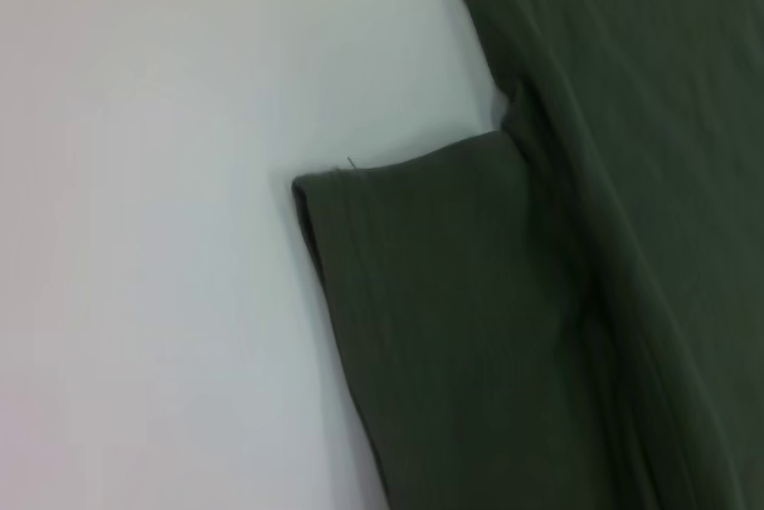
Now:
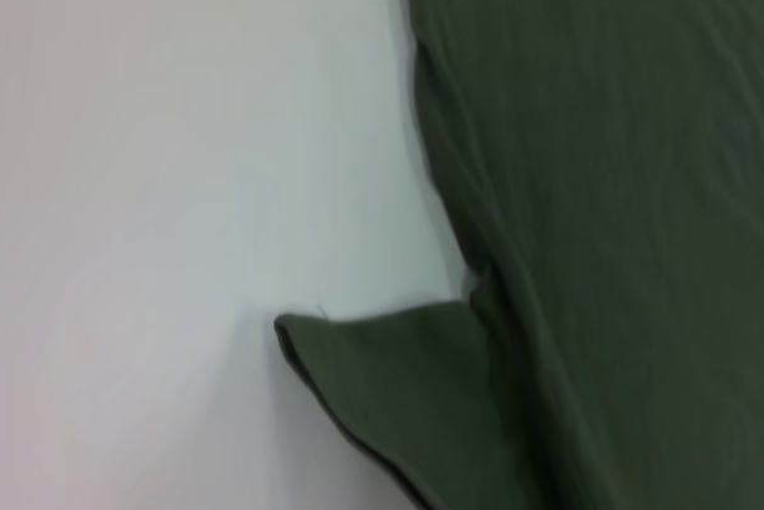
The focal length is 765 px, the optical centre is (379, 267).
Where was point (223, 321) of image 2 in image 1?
[200, 104]
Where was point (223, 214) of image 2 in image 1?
out of view
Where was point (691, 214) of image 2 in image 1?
[738, 83]
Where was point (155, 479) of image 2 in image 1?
[104, 273]
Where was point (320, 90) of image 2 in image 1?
out of view
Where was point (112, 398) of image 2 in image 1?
[52, 169]
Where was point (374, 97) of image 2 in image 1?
out of view
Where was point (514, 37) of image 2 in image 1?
out of view
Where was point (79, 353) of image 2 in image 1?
[11, 107]
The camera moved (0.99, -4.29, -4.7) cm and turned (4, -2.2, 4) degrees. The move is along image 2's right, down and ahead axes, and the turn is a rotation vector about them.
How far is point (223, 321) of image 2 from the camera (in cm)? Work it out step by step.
Match in image 1: (200, 104)
Lens distortion: small
With the camera's turn undone = (200, 104) rotated by (-4, 2.2, -4) degrees = (224, 172)
Parallax in y = 172 − 321 = -149 px
Pixels from centre = 172 − 267 = -95 px
Depth = (focal length × move down − pixels from centre × move ahead) ÷ parallax = (765 × (-4.29) − (-95) × (-4.7)) ÷ (-149) = (-3281.85 − 446.5) ÷ (-149) = -3728.35 ÷ (-149) = 25.0 cm
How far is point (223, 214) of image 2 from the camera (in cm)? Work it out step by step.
Match in image 1: out of view, so can't triangulate
Depth ≈ 26.7 cm
